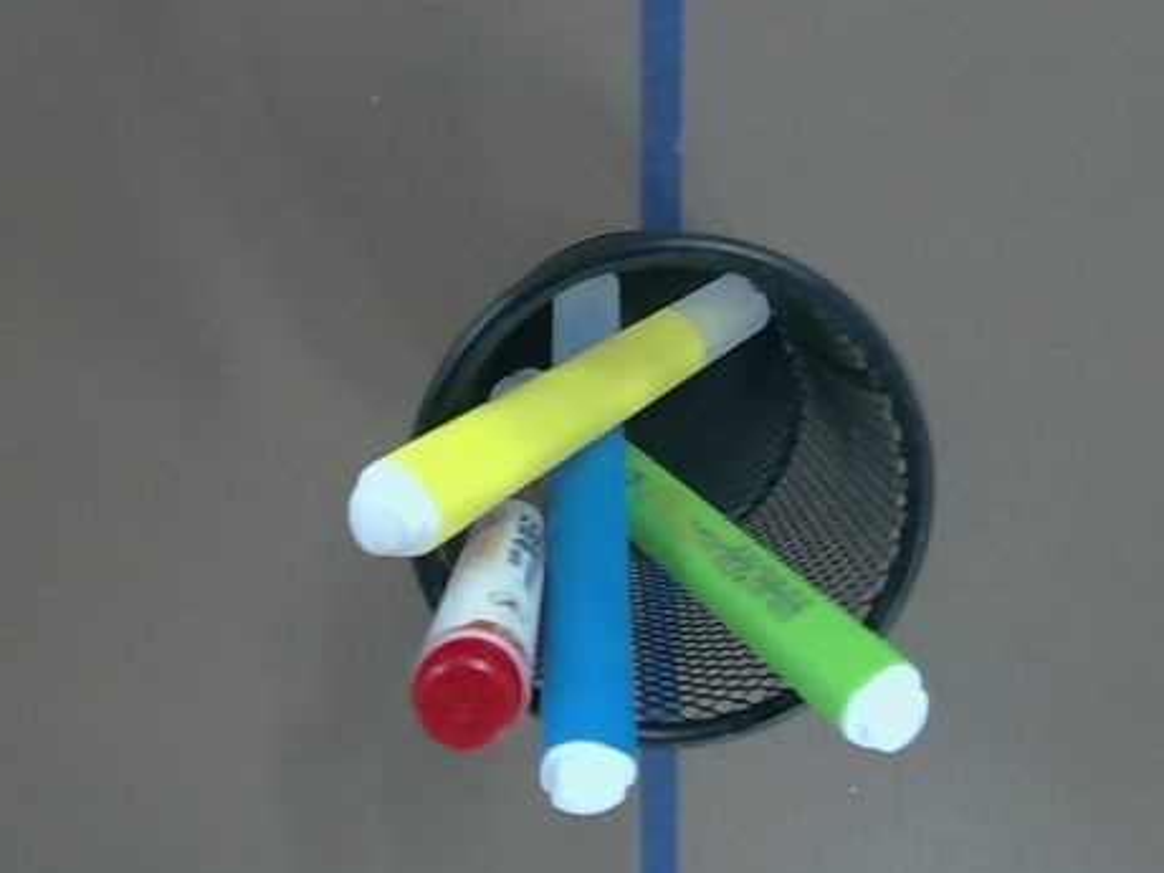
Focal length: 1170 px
required jaw opening for the green pen at (773, 598) - 1.5 centimeters
far object the blue pen at (588, 598) vs the red pen at (482, 633) - the blue pen
depth to the yellow pen at (557, 413) - 20.4 centimeters
the green pen at (773, 598) ↔ the blue pen at (588, 598) distance - 3.2 centimeters
the green pen at (773, 598) depth value - 20.2 centimeters
